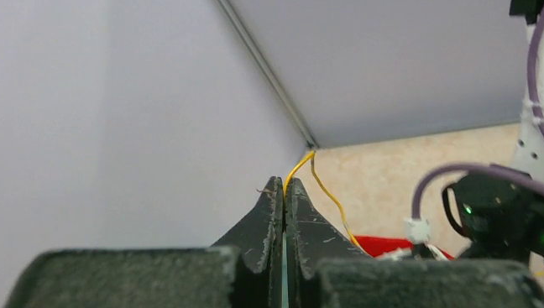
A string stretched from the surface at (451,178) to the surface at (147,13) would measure 75.9cm.
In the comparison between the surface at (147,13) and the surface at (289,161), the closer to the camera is the surface at (147,13).
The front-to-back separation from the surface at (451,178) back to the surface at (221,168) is 16.7cm.
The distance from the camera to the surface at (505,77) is 78.8cm.
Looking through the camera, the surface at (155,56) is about 81.7cm away.
